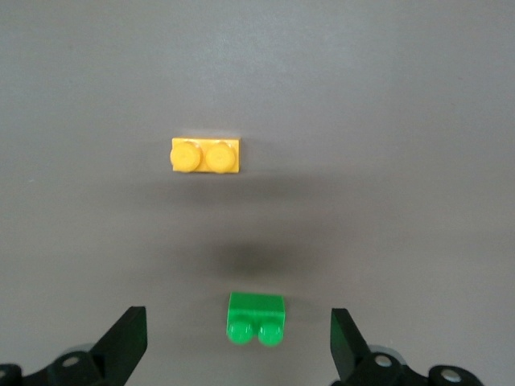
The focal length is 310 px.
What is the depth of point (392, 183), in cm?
34.0
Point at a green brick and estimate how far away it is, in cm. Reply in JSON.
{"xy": [255, 318], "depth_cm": 33.4}
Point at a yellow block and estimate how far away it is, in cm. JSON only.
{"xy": [205, 155], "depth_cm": 28.9}
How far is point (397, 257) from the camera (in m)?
0.363
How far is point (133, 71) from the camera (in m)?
0.306
